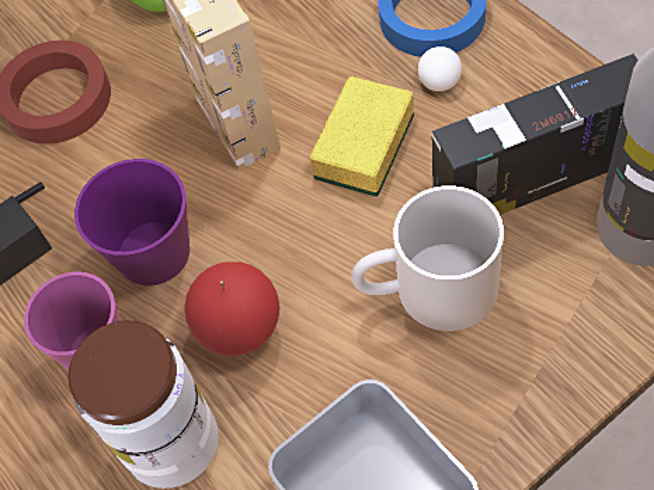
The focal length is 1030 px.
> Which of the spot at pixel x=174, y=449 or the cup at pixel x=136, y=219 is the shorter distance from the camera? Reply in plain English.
Should be the spot at pixel x=174, y=449.
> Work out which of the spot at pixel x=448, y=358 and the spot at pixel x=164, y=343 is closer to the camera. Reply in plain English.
That's the spot at pixel x=164, y=343.
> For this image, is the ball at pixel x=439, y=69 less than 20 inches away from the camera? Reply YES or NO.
NO.
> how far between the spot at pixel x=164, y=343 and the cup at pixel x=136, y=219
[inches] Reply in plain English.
Roughly 9.4 inches in a straight line.
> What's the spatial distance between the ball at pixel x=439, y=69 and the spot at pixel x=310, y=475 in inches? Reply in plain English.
Close to 14.9 inches.
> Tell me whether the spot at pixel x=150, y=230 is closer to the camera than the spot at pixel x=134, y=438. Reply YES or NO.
NO.
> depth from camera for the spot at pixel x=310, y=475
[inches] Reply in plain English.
Somewhere near 30.6 inches.
